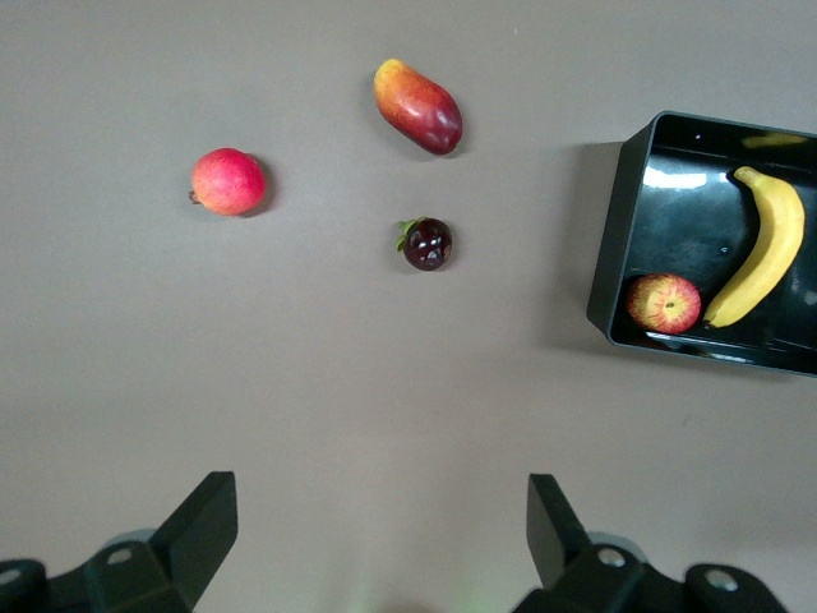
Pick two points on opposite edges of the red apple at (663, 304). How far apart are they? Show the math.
True size ≈ 6.7 cm
Edge pixels: (663, 273), (663, 332)
Size in pixels = 332 − 273 = 59 px
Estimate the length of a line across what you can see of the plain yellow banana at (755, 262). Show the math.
True size ≈ 16.0 cm
Edge pixels: (745, 314), (774, 178)
Size in pixels = √((774 − 745)² + (314 − 178)²) = 139 px
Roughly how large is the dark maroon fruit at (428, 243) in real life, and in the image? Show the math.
True size ≈ 6.3 cm
Edge pixels: (397, 243), (451, 243)
Size in pixels = 451 − 397 = 54 px
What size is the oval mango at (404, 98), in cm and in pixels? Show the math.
True size ≈ 11.4 cm
Edge pixels: (374, 78), (460, 136)
Size in pixels = √((460 − 374)² + (136 − 78)²) = 104 px
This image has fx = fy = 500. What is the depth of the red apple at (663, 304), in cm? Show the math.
Depth = focal length × true size ÷ size in pixels = 500 × 6.7 ÷ 59 = 56.8 cm
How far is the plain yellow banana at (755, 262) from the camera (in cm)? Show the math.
Depth = focal length × true size ÷ size in pixels = 500 × 16.0 ÷ 139 = 57.6 cm
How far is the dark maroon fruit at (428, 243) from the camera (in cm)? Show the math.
Depth = focal length × true size ÷ size in pixels = 500 × 6.3 ÷ 54 = 58.3 cm
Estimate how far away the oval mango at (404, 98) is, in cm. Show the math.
Depth = focal length × true size ÷ size in pixels = 500 × 11.4 ÷ 104 = 54.8 cm
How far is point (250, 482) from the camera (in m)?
0.67
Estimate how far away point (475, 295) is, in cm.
62.2
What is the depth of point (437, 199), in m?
0.60
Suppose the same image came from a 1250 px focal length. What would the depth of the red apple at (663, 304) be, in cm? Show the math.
Depth = focal length × true size ÷ size in pixels = 1250 × 6.7 ÷ 59 = 141.9 cm
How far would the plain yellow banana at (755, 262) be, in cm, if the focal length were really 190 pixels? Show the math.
Depth = focal length × true size ÷ size in pixels = 190 × 16.0 ÷ 139 = 21.9 cm
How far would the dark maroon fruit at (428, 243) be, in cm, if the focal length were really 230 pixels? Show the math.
Depth = focal length × true size ÷ size in pixels = 230 × 6.3 ÷ 54 = 26.8 cm
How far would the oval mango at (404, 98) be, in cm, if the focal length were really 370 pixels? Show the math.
Depth = focal length × true size ÷ size in pixels = 370 × 11.4 ÷ 104 = 40.6 cm
